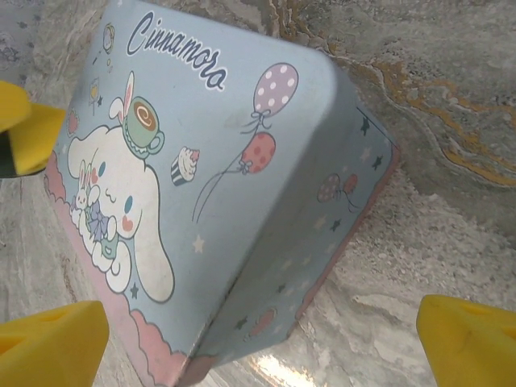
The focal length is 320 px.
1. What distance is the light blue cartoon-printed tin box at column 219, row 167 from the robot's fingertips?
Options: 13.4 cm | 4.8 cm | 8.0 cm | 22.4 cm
4.8 cm
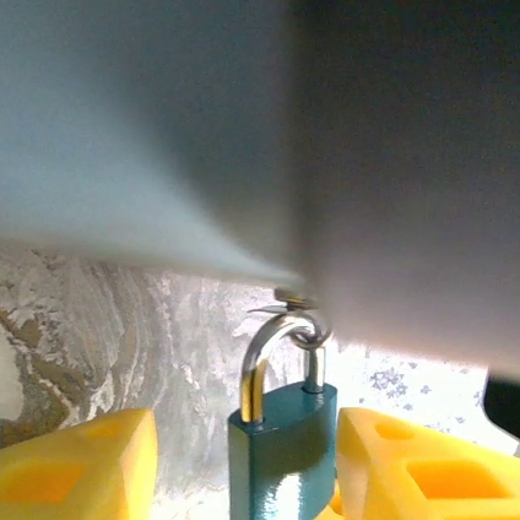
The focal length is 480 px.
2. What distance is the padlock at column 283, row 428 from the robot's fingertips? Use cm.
0.9 cm
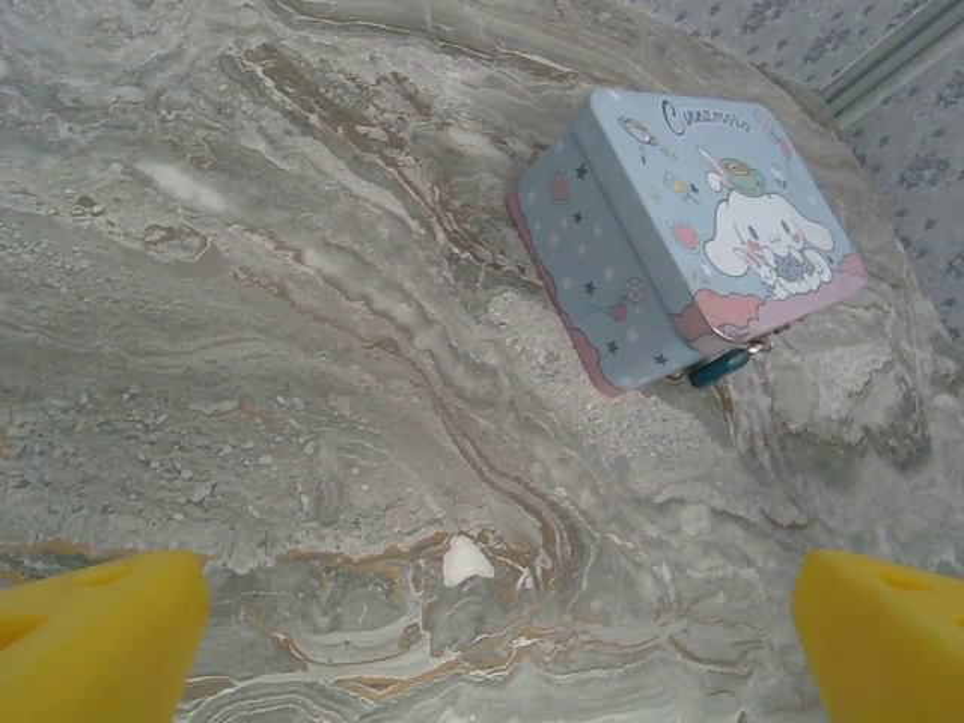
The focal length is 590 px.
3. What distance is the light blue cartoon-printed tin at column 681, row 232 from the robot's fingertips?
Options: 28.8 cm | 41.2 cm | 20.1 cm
20.1 cm
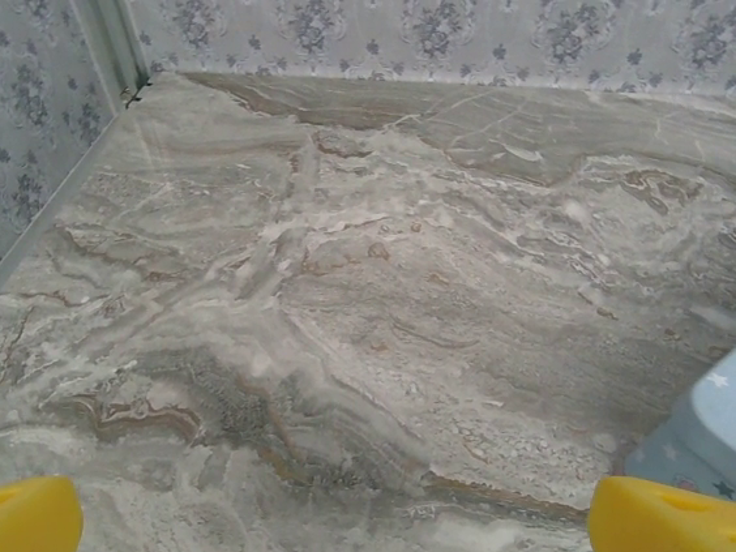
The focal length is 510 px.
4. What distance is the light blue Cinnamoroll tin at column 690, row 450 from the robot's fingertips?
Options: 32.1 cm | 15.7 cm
15.7 cm
